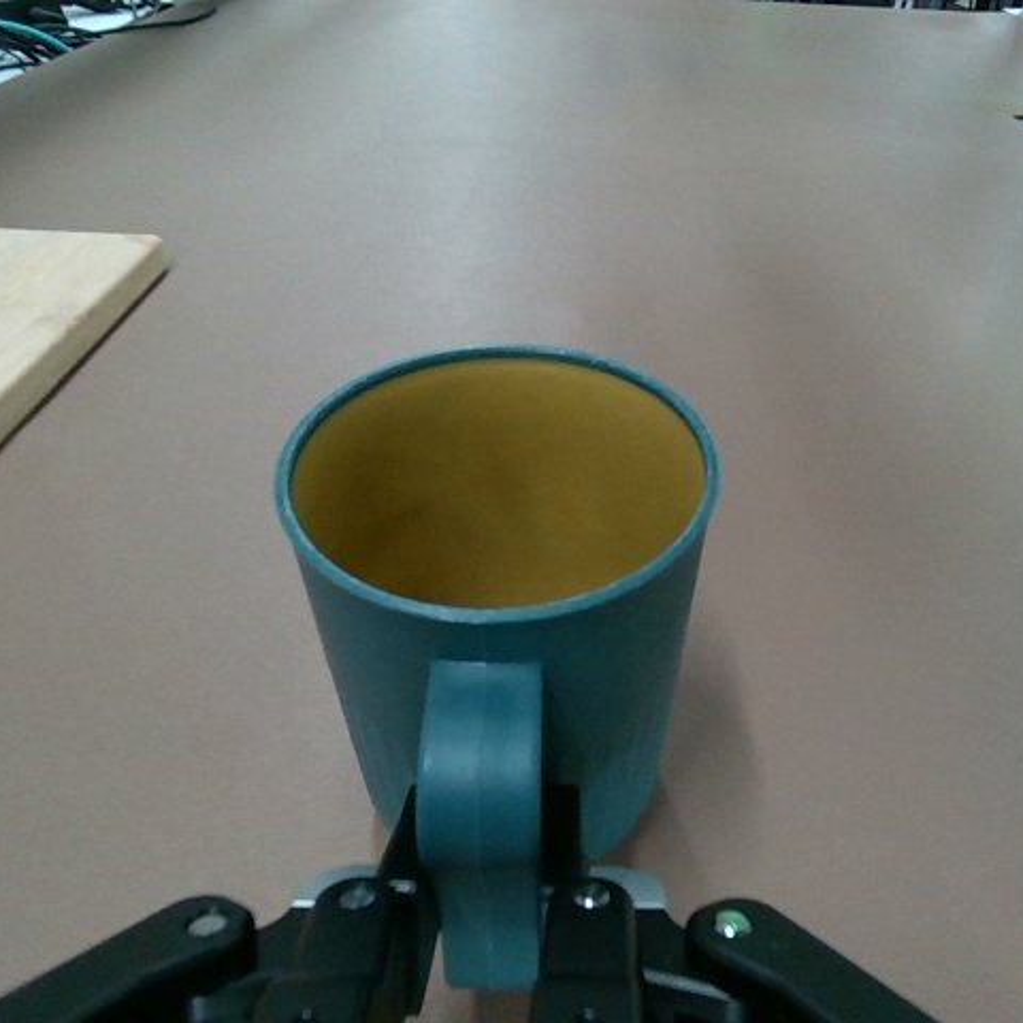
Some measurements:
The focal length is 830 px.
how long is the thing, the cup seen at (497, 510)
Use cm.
11.3 centimetres
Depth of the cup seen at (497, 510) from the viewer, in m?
0.201 metres
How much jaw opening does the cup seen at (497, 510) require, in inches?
2.8 inches
